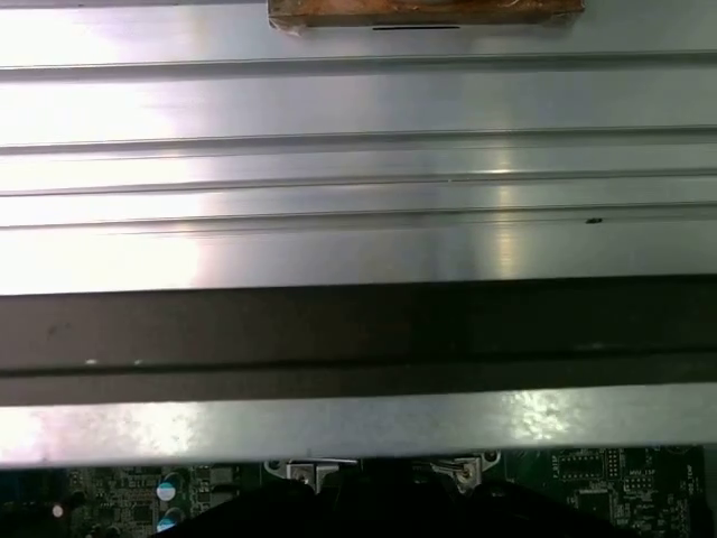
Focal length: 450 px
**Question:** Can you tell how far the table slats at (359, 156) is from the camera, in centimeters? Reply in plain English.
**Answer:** The camera sees the table slats at (359, 156) at a depth of 23.0 cm.

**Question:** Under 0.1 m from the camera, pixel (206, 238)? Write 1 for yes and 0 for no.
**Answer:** 0

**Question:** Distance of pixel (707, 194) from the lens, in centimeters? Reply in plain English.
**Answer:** In this image, the depth of pixel (707, 194) is roughly 23.7 cm.

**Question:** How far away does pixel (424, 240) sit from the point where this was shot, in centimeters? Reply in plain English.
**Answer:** Pixel (424, 240) appears at a camera distance of 23.4 cm.

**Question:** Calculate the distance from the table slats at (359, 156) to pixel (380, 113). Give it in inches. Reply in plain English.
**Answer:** The real-world distance between the table slats at (359, 156) and pixel (380, 113) is approximately 0.9 in.

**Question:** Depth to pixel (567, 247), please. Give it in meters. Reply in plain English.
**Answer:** In camera coordinates, pixel (567, 247) has a depth of 0.235 m.

